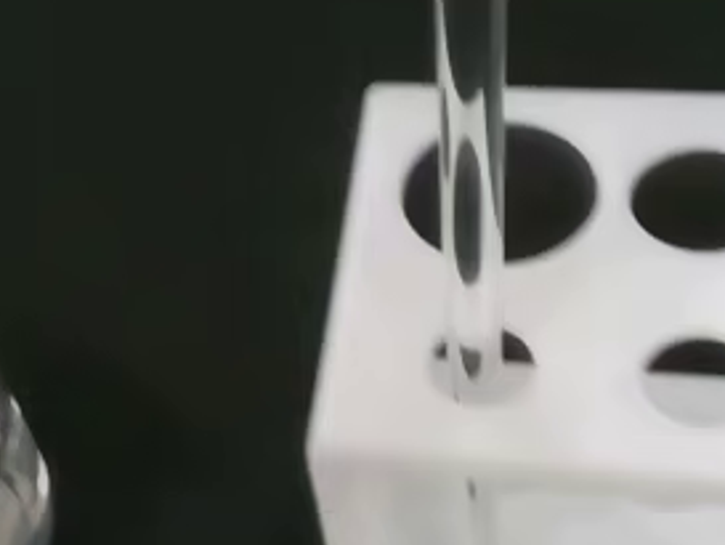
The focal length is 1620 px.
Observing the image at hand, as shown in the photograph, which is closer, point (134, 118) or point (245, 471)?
point (245, 471)

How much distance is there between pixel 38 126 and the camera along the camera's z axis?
394 mm

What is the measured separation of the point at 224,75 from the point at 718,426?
20.3 centimetres

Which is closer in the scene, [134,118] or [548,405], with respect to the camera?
[548,405]

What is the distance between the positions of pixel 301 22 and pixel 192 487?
0.439ft

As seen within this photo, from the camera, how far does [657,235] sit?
10.11 inches

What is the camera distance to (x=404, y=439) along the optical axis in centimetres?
22.9

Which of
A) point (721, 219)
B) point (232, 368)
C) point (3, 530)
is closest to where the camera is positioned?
point (721, 219)

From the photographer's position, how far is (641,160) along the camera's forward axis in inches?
10.11

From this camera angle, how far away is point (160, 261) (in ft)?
1.199

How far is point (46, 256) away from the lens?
369mm

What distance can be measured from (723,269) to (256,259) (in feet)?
0.471

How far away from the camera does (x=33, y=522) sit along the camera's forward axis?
31.3cm

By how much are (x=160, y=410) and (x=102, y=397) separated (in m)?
0.014

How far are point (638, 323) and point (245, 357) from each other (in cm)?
12.8

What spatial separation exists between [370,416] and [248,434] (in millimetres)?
108

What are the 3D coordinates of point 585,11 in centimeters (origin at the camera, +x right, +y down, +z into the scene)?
(5.3, -6.3, 40.1)

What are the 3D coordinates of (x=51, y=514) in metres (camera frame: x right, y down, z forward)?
(-0.063, 0.049, 0.324)

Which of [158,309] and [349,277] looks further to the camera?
[158,309]

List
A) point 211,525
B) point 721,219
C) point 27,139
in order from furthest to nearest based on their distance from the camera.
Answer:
point 27,139 → point 211,525 → point 721,219

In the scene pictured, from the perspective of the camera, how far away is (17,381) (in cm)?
34.9

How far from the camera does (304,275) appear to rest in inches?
14.17

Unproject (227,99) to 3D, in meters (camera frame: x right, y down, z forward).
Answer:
(-0.033, -0.042, 0.394)
